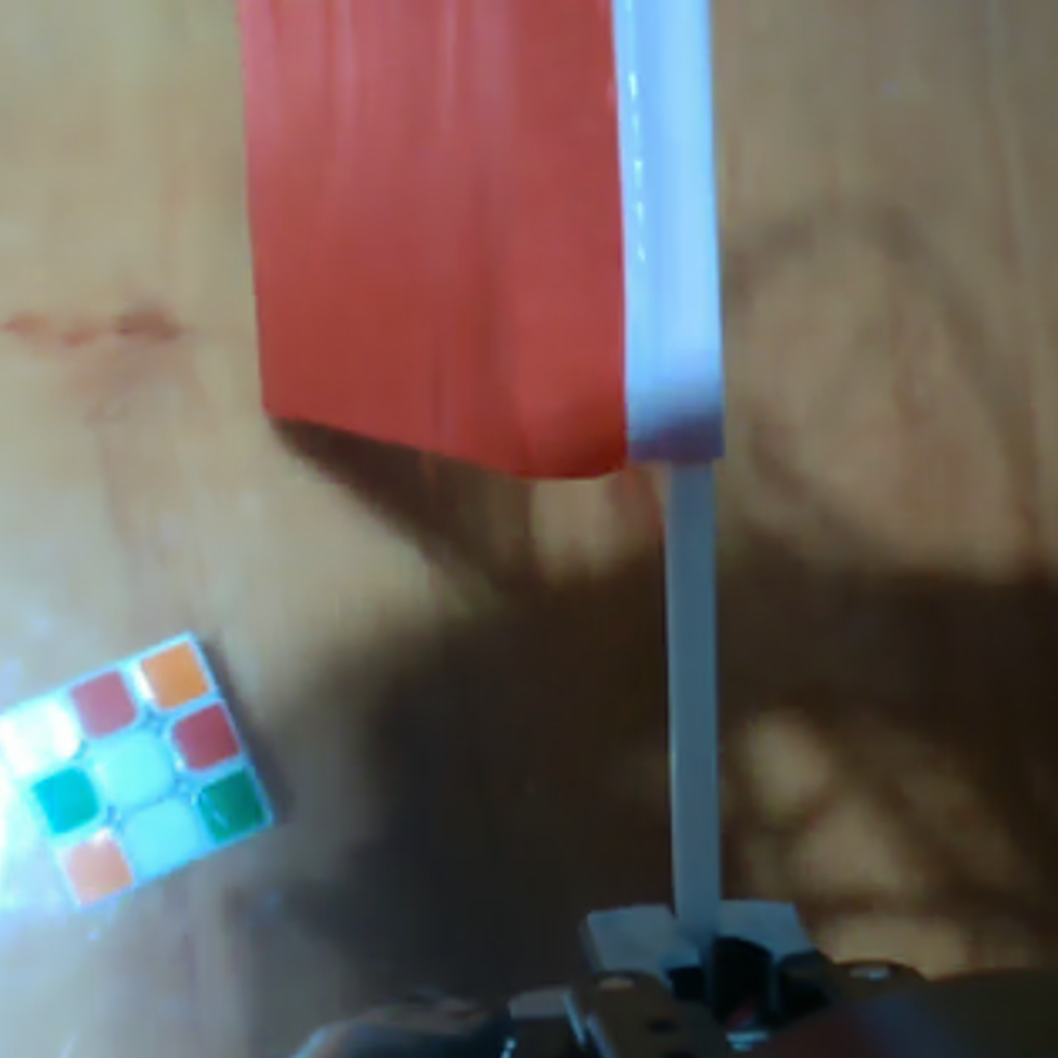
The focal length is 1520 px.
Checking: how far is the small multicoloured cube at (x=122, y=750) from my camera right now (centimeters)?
The depth is 38 cm.
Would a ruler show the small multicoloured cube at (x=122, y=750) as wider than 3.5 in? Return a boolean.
false
